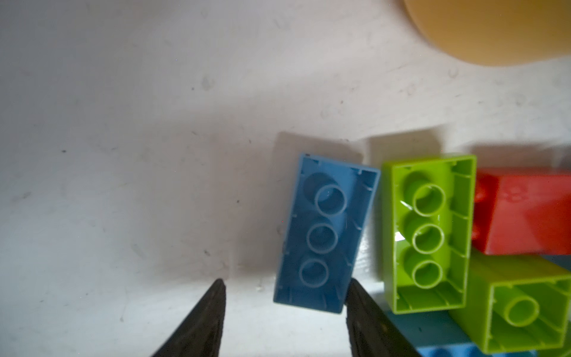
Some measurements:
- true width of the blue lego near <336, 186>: 31 mm.
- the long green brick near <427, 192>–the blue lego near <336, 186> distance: 40 mm.
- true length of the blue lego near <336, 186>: 63 mm.
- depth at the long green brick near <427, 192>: 85 mm.
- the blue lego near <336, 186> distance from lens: 81 mm.
